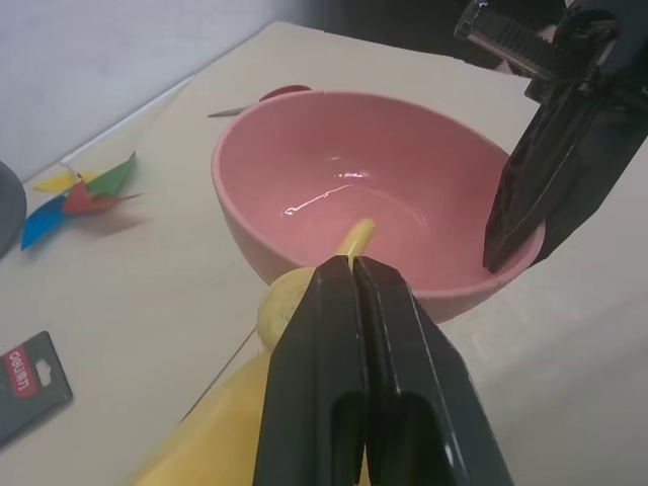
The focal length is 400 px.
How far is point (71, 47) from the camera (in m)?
0.490
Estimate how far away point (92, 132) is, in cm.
54.8
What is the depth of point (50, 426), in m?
0.286
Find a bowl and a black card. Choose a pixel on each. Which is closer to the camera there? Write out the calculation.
Bowl: pixel (311, 162), depth ≈ 21.6 cm
Black card: pixel (34, 387), depth ≈ 30.0 cm
Comparison: 21.6 < 30.0
Closer to the camera: bowl
